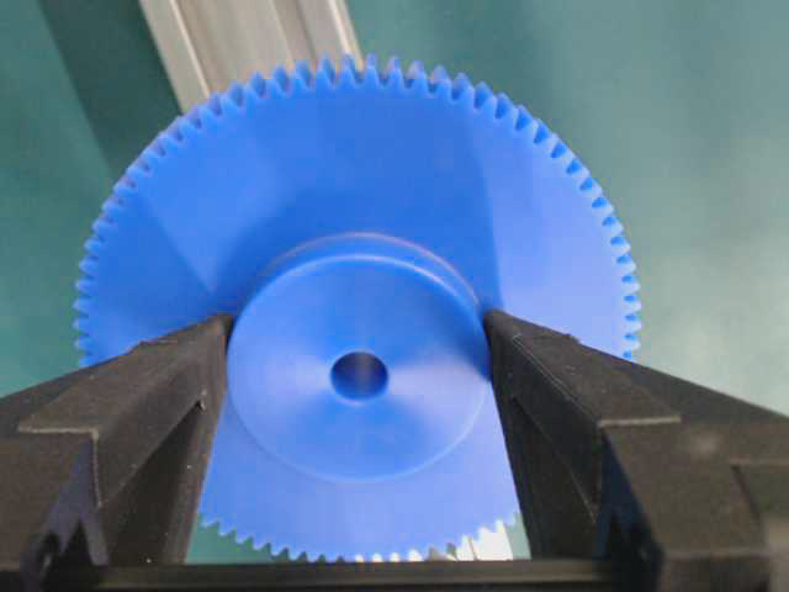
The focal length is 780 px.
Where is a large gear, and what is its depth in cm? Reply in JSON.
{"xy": [354, 210], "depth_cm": 15.9}
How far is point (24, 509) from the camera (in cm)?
8.8
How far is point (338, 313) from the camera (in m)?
0.152
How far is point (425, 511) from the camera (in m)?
0.179
